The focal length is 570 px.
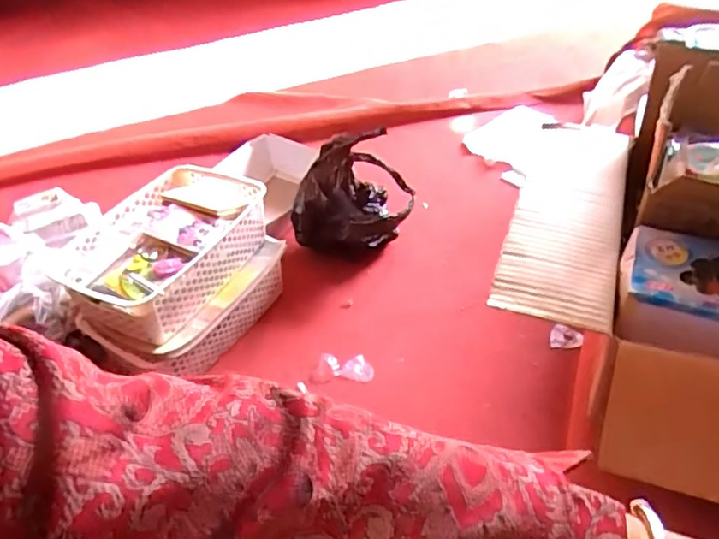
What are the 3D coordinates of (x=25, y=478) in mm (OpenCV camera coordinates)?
(-93, 58, 160)

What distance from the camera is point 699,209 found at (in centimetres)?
53.8

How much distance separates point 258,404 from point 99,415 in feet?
0.186

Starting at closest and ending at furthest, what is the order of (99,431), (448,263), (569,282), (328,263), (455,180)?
(99,431), (569,282), (448,263), (328,263), (455,180)

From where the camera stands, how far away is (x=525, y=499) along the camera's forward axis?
9.04 inches

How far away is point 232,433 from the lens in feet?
0.643

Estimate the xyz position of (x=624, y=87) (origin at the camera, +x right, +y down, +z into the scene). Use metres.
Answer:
(0.503, -0.345, 1.095)

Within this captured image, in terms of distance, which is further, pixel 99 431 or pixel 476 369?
pixel 476 369

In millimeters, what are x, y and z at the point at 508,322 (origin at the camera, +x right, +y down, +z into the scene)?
(228, 81, 887)

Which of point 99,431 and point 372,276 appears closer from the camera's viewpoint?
point 99,431

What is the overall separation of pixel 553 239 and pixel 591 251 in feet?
0.124

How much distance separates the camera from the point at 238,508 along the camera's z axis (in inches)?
7.60

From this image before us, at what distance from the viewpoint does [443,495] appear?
21.6 cm

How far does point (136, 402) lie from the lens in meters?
0.186

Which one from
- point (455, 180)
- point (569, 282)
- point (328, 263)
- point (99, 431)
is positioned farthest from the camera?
point (455, 180)

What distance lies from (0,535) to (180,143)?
136.3 centimetres

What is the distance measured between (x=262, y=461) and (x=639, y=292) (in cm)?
41.8

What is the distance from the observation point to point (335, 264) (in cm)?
107.4

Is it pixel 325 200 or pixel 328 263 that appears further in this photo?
pixel 328 263

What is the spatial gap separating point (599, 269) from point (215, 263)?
0.507 metres

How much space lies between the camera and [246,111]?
5.216 ft

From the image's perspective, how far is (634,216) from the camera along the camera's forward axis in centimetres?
59.3
